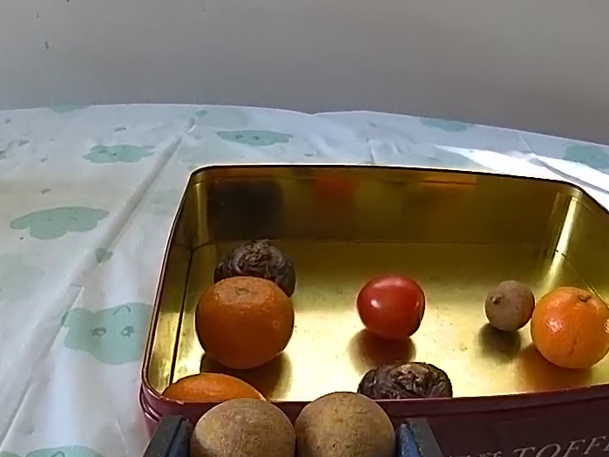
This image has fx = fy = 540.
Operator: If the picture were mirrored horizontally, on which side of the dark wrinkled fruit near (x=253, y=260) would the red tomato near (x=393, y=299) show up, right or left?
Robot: Left.
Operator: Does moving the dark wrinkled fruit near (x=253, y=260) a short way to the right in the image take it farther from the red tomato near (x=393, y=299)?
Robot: No.
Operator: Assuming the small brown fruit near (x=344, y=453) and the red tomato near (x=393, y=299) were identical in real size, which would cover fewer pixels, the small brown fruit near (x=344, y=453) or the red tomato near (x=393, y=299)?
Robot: The red tomato.
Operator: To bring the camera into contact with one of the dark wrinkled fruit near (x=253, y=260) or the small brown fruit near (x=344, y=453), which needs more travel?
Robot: The dark wrinkled fruit.
